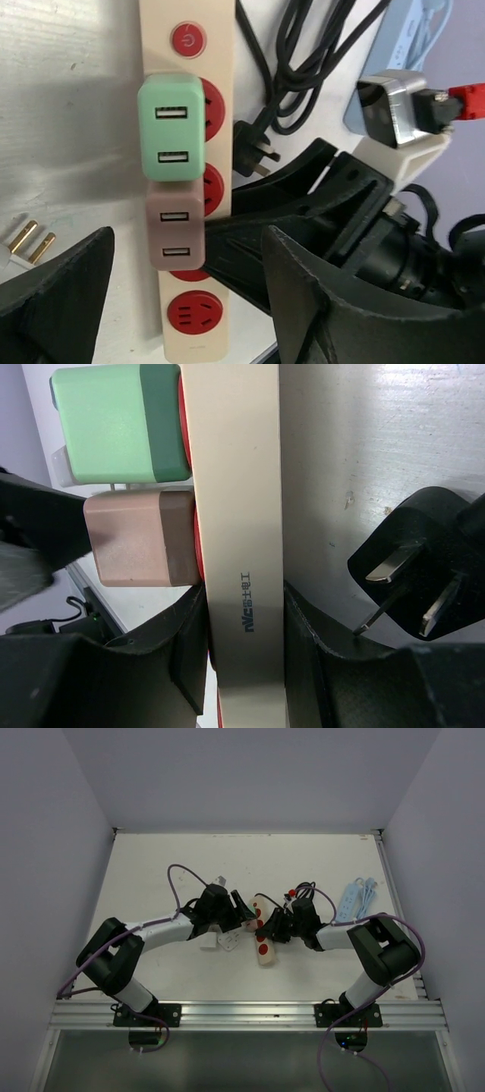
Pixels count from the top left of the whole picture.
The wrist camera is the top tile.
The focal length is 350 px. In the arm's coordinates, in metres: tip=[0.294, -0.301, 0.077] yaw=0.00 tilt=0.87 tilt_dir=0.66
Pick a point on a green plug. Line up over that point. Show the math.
Green plug: pixel (171, 139)
Where the gripper would land: (174, 223)
Offset right in the image: about 0.001 m
Offset up in the image: about 0.038 m
Image right, in the arm's axes = (cos(yaw), sin(yaw)) = (cos(0.00), sin(0.00)) = (1.000, 0.000)
Image up, in the arm's axes = (-sin(yaw), cos(yaw)) = (0.000, 1.000)
Move = offset right * image right + offset up * image up = 0.001 * (1.000, 0.000) + 0.038 * (0.000, 1.000) = (0.001, 0.038) m
Target = tip + move = (0.294, -0.301) + (0.001, 0.038) = (0.295, -0.263) m
Length of the move = sqrt(0.001^2 + 0.038^2) = 0.038 m
Already lined up (within 0.02 m)? 0.038 >= 0.02, so no
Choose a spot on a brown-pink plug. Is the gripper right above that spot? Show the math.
Brown-pink plug: pixel (176, 236)
Where the gripper would land: (174, 223)
Offset right in the image: about 0.002 m
Offset up in the image: about -0.007 m
Image right, in the arm's axes = (cos(yaw), sin(yaw)) = (cos(0.00), sin(0.00)) = (1.000, 0.000)
Image up, in the arm's axes = (-sin(yaw), cos(yaw)) = (0.000, 1.000)
Move = offset right * image right + offset up * image up = 0.002 * (1.000, 0.000) + (-0.007) * (0.000, 1.000) = (0.002, -0.007) m
Target = tip + move = (0.294, -0.301) + (0.002, -0.007) = (0.296, -0.308) m
Length of the move = sqrt(0.002^2 + (-0.007)^2) = 0.007 m
Lined up (within 0.02 m)? 0.007 < 0.02, so yes
